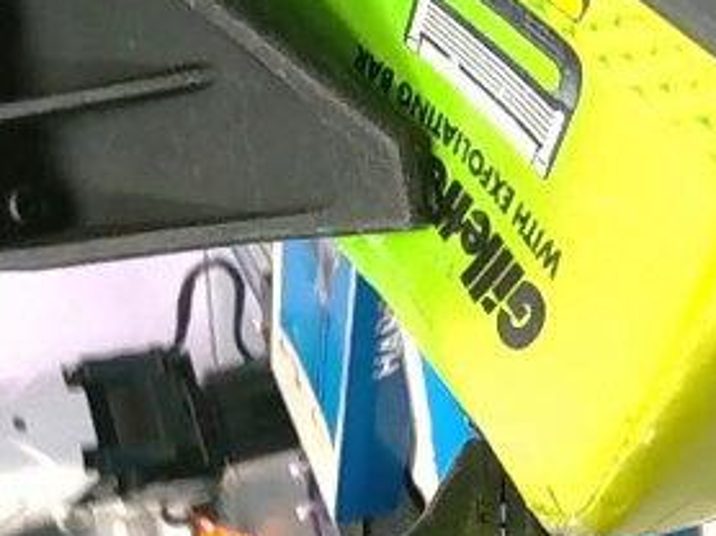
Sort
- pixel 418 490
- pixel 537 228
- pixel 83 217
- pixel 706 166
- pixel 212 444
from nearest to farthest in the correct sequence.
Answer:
pixel 706 166 < pixel 537 228 < pixel 83 217 < pixel 418 490 < pixel 212 444

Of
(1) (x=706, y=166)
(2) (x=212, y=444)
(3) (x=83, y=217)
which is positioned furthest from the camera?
(2) (x=212, y=444)

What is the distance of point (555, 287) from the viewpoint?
0.104 m

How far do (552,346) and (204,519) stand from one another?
986 mm

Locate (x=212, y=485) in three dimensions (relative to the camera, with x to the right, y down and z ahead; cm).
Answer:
(-8.3, 12.7, 60.3)

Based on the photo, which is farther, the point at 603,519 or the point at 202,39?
the point at 202,39

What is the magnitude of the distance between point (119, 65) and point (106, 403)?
1.495 ft

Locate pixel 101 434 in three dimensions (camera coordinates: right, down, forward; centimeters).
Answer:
(-13.9, 9.2, 57.7)

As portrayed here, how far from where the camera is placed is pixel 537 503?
0.348 feet

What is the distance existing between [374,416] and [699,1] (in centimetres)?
37.4

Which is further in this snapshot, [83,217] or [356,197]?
[83,217]

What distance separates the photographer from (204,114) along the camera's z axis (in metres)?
0.148

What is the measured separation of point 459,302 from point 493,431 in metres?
0.017

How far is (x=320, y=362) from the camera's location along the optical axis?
1.570ft

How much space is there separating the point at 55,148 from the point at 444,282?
0.245ft

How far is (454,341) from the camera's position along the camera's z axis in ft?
0.404

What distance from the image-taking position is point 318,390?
1.613 ft

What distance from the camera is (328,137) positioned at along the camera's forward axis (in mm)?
136

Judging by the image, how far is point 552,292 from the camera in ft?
0.343

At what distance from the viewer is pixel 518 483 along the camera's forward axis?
0.116 m

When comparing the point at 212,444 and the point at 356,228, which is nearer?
the point at 356,228

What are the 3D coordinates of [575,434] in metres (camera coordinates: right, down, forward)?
(0.022, 0.017, 0.101)

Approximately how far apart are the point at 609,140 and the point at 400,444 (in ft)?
1.253
